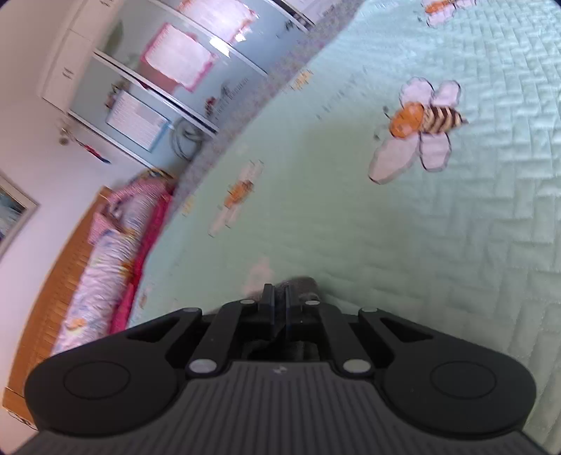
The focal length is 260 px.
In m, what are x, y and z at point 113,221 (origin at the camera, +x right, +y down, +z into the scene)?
(-0.855, -0.038, 1.126)

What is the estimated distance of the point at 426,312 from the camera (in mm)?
128

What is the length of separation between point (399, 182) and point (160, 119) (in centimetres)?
247.7

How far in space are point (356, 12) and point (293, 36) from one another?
4.771 feet

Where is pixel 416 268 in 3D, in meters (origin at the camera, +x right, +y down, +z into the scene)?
(0.084, 0.025, 0.148)

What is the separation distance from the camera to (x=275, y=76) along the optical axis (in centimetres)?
98.3

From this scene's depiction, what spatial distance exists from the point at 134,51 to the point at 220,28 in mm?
790

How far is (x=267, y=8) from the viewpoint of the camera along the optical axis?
1.568m

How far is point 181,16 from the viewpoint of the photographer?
4.956 feet

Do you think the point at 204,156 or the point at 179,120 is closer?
the point at 204,156

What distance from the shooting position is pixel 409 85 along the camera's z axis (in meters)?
0.241

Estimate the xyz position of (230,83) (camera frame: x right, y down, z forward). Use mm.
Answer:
(-450, -1258, 1982)

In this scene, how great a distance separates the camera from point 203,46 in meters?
1.727

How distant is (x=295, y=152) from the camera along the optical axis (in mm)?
391

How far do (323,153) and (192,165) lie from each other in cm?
138.6

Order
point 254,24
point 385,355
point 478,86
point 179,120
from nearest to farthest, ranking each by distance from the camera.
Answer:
1. point 385,355
2. point 478,86
3. point 254,24
4. point 179,120

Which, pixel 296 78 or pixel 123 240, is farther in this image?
pixel 123 240

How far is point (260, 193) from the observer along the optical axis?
0.418 m

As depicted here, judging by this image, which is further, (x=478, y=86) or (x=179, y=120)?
(x=179, y=120)

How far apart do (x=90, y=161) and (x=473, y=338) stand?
8.400 feet

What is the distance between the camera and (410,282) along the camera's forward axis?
147 millimetres

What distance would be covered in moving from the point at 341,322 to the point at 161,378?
0.199ft

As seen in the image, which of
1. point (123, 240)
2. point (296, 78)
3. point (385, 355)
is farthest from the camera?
point (123, 240)
